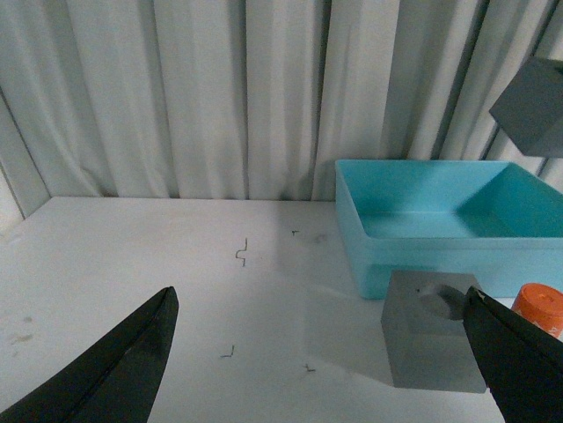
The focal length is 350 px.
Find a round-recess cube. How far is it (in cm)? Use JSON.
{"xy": [432, 338], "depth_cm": 31.2}
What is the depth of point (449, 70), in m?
0.55
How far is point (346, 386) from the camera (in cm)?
35.5
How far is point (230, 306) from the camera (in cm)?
45.0
